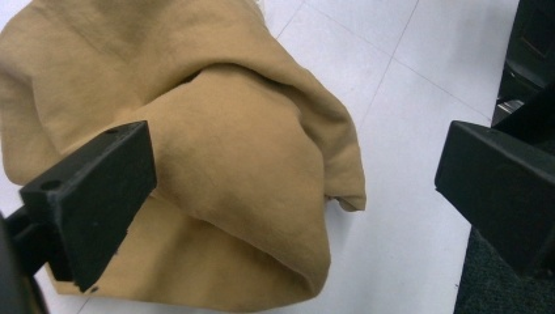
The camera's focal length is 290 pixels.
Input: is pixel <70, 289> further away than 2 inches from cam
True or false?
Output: true
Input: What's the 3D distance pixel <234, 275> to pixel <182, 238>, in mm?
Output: 33
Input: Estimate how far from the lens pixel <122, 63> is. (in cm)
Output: 13.5
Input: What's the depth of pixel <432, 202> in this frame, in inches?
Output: 8.4
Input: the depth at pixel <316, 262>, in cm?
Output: 9.3
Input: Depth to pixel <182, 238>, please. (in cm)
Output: 13.7
